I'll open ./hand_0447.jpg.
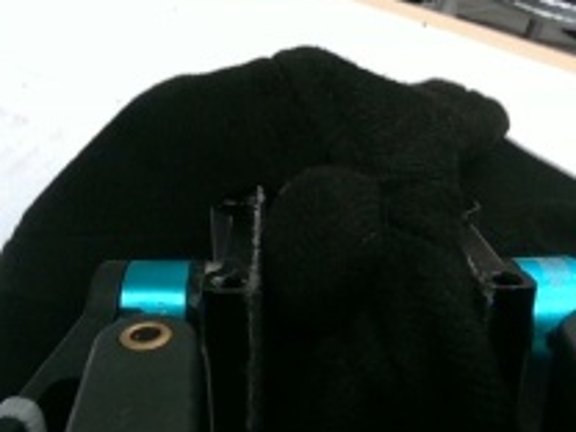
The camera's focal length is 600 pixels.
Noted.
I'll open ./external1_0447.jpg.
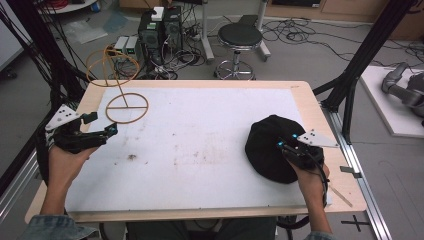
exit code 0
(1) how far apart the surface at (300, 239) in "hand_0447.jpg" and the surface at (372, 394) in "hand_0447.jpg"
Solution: 0.9 inches
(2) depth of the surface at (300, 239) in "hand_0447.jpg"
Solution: 3.5 inches
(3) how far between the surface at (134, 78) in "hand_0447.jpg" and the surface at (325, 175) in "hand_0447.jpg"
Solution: 10.0 inches
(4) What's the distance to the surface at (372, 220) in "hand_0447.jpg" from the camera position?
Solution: 3.6 inches
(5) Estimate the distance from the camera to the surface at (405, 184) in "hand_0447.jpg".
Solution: 4.2 inches
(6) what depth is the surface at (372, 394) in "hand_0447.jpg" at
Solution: 3.2 inches
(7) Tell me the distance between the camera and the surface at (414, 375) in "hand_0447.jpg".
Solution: 3.2 inches
